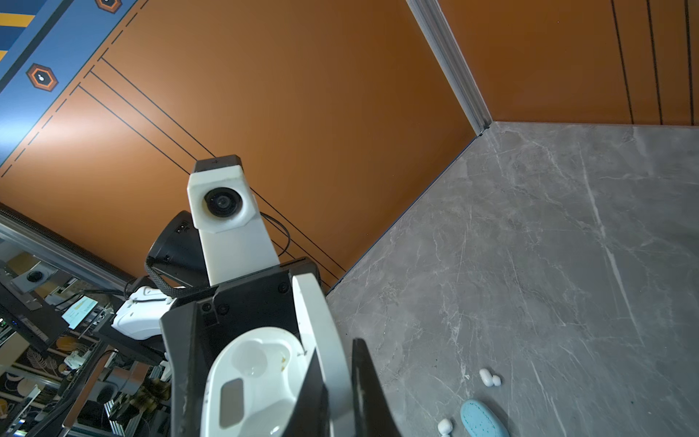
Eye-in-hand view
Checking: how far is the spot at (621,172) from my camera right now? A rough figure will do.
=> 41cm
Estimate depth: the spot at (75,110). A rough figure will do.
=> 51cm
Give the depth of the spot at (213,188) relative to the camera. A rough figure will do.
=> 14cm
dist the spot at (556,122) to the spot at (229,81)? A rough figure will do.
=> 77cm
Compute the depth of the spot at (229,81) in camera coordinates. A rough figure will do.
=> 57cm
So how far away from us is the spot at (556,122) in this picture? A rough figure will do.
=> 57cm
